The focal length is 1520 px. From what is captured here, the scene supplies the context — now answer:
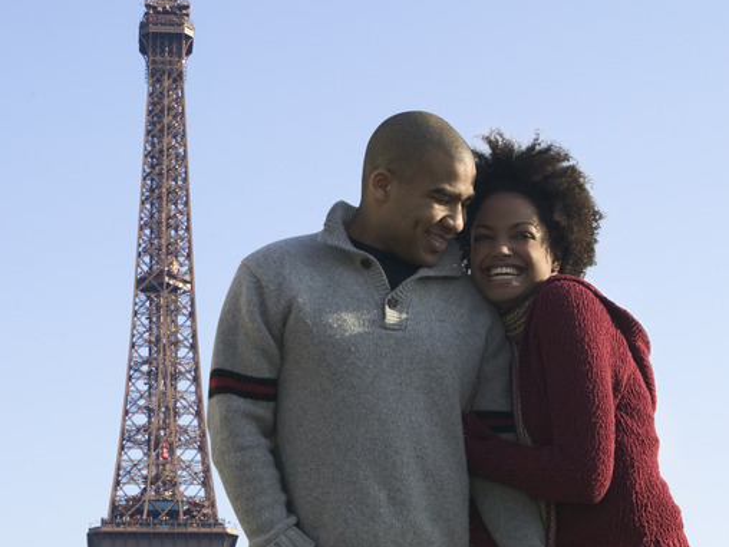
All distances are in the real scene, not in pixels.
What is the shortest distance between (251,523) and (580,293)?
1.32m

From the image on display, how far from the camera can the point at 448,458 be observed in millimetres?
5022

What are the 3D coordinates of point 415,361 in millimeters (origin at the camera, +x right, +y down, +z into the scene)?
(170, 292, 5075)

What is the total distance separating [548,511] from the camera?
5022 mm

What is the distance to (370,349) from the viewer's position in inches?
199

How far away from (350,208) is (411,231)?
42 centimetres

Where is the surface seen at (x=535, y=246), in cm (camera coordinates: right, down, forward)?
(61, -10, 543)

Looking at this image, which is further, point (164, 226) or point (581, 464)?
point (164, 226)

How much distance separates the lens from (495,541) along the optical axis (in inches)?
198

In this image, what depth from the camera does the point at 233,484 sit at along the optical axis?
498 cm

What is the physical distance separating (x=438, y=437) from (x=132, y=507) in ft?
183

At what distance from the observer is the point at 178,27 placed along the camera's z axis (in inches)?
2627

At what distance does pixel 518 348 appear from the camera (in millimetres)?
5224

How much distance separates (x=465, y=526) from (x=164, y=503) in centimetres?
5524

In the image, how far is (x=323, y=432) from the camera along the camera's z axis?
499 cm

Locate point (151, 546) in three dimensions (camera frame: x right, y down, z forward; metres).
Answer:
(-8.11, 10.38, 57.88)

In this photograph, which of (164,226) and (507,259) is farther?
(164,226)

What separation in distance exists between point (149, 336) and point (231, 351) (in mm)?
57485

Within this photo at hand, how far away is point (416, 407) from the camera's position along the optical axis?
501cm

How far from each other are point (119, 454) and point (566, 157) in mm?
56591
